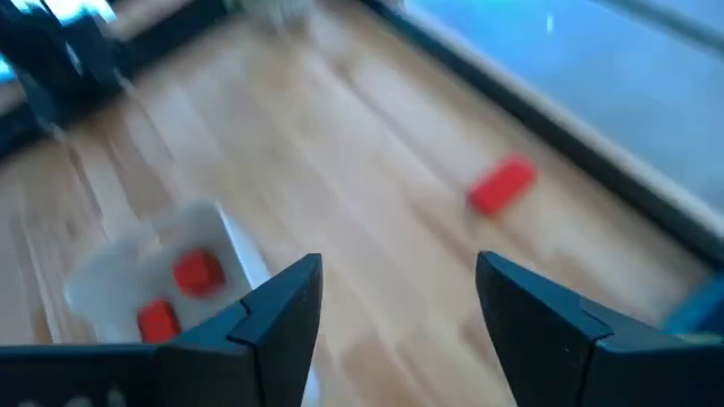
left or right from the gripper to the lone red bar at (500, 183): Right
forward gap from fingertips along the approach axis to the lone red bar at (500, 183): 22.4 cm
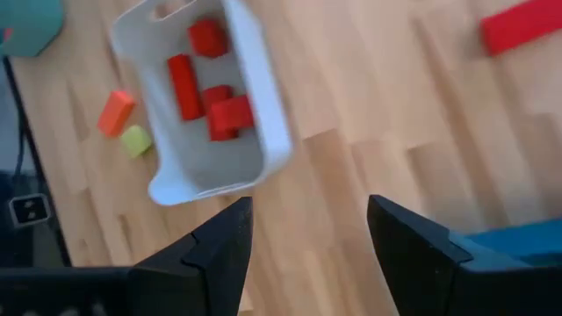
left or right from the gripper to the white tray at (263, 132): Left
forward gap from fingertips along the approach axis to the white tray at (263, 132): 15.3 cm
